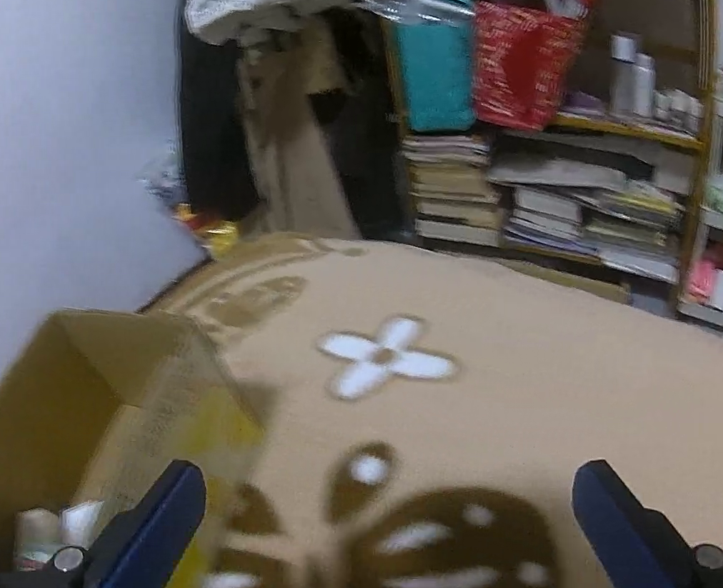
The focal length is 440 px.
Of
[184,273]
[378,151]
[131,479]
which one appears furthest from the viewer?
[184,273]

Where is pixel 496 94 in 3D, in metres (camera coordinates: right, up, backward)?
(0.251, 0.390, -0.761)

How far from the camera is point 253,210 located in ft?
3.511

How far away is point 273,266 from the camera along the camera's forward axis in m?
0.501

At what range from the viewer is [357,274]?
433mm

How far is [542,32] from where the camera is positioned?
0.629 m

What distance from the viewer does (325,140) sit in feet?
3.371

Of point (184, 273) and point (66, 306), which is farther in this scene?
point (184, 273)

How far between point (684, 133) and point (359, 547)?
0.903m

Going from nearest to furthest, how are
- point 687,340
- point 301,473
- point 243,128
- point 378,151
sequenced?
1. point 301,473
2. point 687,340
3. point 243,128
4. point 378,151

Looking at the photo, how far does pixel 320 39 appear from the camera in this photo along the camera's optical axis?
2.956 feet

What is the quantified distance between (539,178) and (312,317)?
2.344 feet

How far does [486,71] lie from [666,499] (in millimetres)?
781

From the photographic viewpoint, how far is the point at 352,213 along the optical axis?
3.630ft

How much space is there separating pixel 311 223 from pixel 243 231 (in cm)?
17.4

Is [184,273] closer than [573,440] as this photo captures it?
No

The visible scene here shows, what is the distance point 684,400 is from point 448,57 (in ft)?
2.488

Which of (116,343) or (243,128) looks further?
(243,128)

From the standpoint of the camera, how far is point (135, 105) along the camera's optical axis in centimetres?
97.6

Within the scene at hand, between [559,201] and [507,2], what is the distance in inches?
17.61

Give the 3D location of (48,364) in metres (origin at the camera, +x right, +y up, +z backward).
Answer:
(-0.219, -0.042, -0.248)

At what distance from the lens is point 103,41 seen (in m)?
0.847

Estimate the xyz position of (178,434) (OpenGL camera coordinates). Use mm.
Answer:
(-91, -67, -196)
